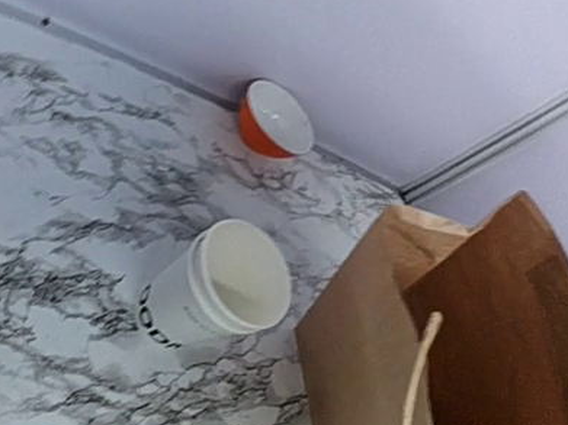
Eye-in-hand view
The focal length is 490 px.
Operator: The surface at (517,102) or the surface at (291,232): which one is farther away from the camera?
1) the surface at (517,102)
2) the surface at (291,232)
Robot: 1)
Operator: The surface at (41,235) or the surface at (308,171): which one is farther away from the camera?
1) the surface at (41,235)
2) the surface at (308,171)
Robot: 2)
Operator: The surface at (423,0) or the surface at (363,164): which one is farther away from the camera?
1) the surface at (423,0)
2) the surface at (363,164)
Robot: 2)
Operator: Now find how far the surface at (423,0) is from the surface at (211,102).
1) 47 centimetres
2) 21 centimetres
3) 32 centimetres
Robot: 3)
